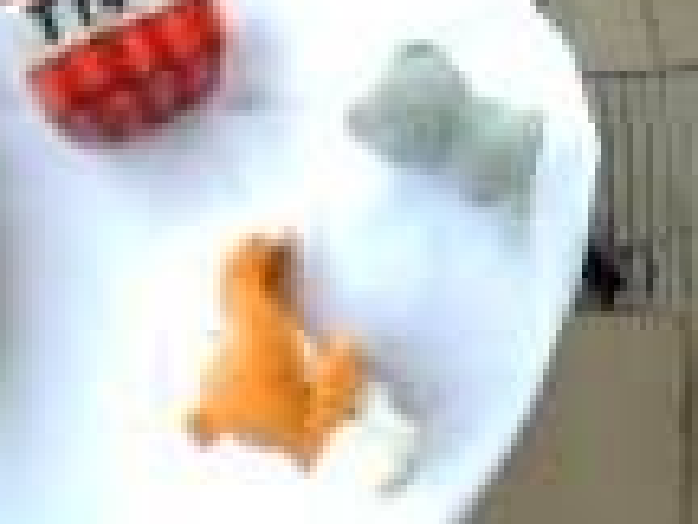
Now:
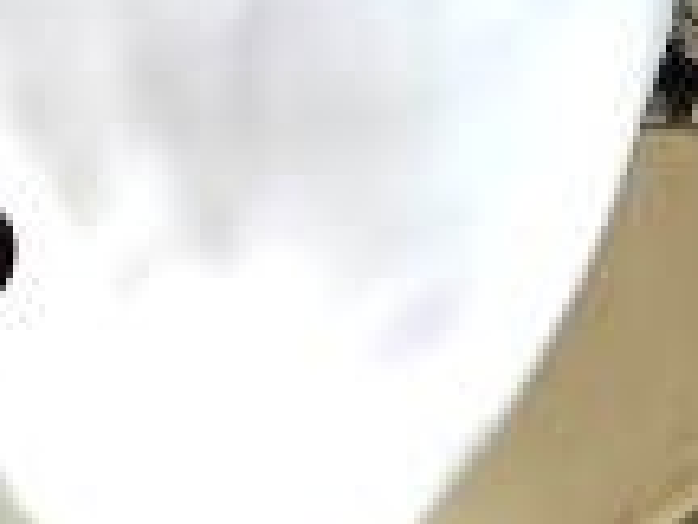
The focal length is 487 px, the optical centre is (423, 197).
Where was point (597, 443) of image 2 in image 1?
out of view
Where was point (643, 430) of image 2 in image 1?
out of view
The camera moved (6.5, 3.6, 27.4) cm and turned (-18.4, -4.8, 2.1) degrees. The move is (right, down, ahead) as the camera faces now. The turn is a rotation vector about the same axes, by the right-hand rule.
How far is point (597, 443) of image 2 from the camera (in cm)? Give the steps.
Match in image 1: out of view, so can't triangulate
Depth by eye ~ 176.1 cm
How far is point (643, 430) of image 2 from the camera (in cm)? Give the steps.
Match in image 1: out of view, so can't triangulate
Depth by eye ~ 186.2 cm
